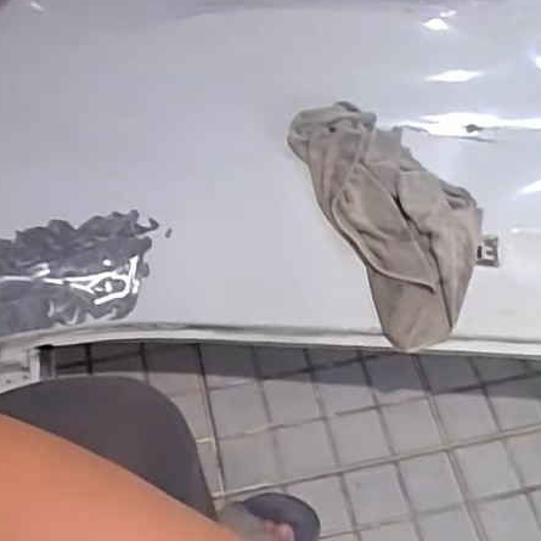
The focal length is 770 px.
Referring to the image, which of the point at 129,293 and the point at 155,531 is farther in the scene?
the point at 129,293

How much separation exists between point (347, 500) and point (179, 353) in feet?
1.014

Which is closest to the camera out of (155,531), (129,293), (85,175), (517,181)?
(155,531)

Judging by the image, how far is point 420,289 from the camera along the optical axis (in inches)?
37.23

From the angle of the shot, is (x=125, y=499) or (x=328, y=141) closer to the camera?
(x=125, y=499)

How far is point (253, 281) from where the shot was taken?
1.003 m

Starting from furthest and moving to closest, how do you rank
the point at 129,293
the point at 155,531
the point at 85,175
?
the point at 85,175 > the point at 129,293 > the point at 155,531

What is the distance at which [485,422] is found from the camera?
3.519ft

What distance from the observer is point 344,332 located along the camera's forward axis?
968 millimetres

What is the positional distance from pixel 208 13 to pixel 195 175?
1.154 ft

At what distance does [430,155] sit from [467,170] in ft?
0.209

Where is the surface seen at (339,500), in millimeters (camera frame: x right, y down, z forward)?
(91, 303, 1010)

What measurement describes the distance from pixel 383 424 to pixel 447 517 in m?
0.152

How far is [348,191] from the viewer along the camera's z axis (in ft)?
3.359

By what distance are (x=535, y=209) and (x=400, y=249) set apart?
34.0 cm

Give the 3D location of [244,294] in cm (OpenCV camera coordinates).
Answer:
(-3.3, 3.2, 99.6)

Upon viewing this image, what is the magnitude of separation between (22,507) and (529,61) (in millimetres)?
1256

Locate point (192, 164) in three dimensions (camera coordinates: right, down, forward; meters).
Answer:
(-0.125, -0.170, 1.232)

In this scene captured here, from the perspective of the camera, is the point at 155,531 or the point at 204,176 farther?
the point at 204,176

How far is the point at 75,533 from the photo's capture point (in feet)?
1.102

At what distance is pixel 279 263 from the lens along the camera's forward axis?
3.321ft

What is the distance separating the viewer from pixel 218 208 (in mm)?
1143

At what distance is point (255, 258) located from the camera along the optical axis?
102.3 centimetres
